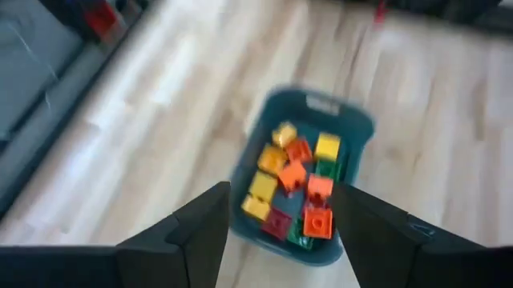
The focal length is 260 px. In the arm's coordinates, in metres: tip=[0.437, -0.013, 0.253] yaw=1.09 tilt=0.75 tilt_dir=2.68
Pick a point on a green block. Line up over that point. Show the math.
Green block: at (329, 169)
Spot straight below the gripper: (272, 234)
Error right in the picture ≈ 0.080 m
Error up in the picture ≈ 0.085 m
Picture right, in the arm's axes = (cos(yaw), sin(yaw)) = (cos(1.09), sin(1.09)) = (0.462, 0.887)
Picture up, in the arm's axes = (-sin(yaw), cos(yaw)) = (-0.887, 0.462)
Move = error right × picture right + error up × picture up = 0.080 × (0.462, 0.887) + 0.085 × (-0.887, 0.462) = (-0.038, 0.110) m
Target = tip + move = (0.437, -0.013) + (-0.038, 0.110) = (0.399, 0.097) m
Distance to move = √((-0.038)² + 0.110²) = 0.116 m
Lined up before the move (within 0.02 m)? 0.116 ≥ 0.02, so no
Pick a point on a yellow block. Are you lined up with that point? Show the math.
Yellow block: at (329, 142)
Spot straight below the gripper: (272, 234)
Error right in the picture ≈ 0.082 m
Error up in the picture ≈ 0.121 m
Picture right, in the arm's axes = (cos(yaw), sin(yaw)) = (cos(1.09), sin(1.09)) = (0.462, 0.887)
Picture up, in the arm's axes = (-sin(yaw), cos(yaw)) = (-0.887, 0.462)
Move = error right × picture right + error up × picture up = 0.082 × (0.462, 0.887) + 0.121 × (-0.887, 0.462) = (-0.069, 0.129) m
Target = tip + move = (0.437, -0.013) + (-0.069, 0.129) = (0.368, 0.116) m
Distance to move = √((-0.069)² + 0.129²) = 0.146 m
Lined up (within 0.02 m)? 0.146 ≥ 0.02, so no
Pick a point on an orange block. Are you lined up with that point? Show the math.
Orange block: at (316, 226)
Spot straight below the gripper: (272, 234)
Error right in the picture ≈ 0.053 m
Error up in the picture ≈ 0.007 m
Picture right, in the arm's axes = (cos(yaw), sin(yaw)) = (cos(1.09), sin(1.09)) = (0.462, 0.887)
Picture up, in the arm's axes = (-sin(yaw), cos(yaw)) = (-0.887, 0.462)
Move = error right × picture right + error up × picture up = 0.053 × (0.462, 0.887) + 0.007 × (-0.887, 0.462) = (0.018, 0.050) m
Target = tip + move = (0.437, -0.013) + (0.018, 0.050) = (0.455, 0.037) m
Distance to move = √(0.018² + 0.050²) = 0.053 m
Lined up (within 0.02 m)? 0.053 ≥ 0.02, so no
